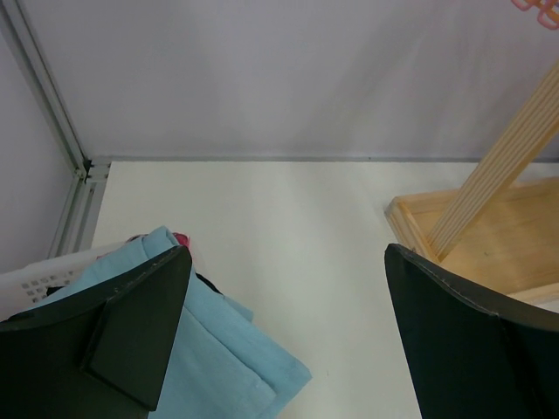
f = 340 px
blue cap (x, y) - no blue cap in this image
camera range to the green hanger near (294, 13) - can't see any green hanger
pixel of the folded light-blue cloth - (218, 367)
